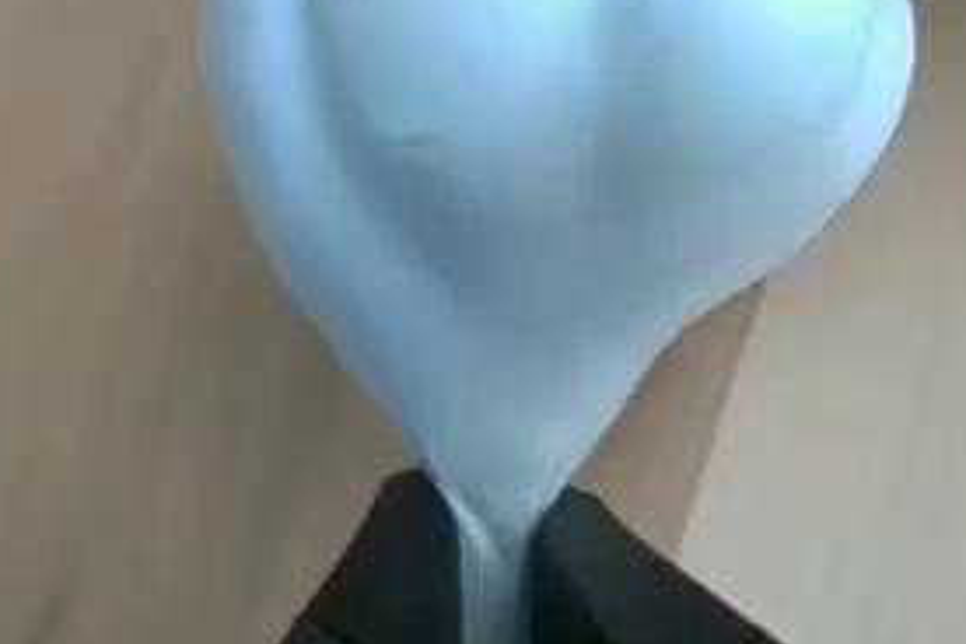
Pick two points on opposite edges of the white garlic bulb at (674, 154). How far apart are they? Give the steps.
Physical span ~ 5.9 cm
Endpoints: (313, 324), (915, 41)
Apparent span = sqrt((915 - 313)**2 + (324 - 41)**2) = 665 px
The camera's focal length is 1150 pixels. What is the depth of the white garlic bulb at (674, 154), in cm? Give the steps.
Distance from the camera = focal length * physical span / apparent span = 1150 * 5.9 / 665 = 10.2 cm
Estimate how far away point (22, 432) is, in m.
0.147
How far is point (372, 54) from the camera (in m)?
0.094
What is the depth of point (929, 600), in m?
0.136
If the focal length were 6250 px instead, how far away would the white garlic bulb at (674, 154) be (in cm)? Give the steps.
Distance from the camera = focal length * physical span / apparent span = 6250 * 5.9 / 665 = 55.5 cm
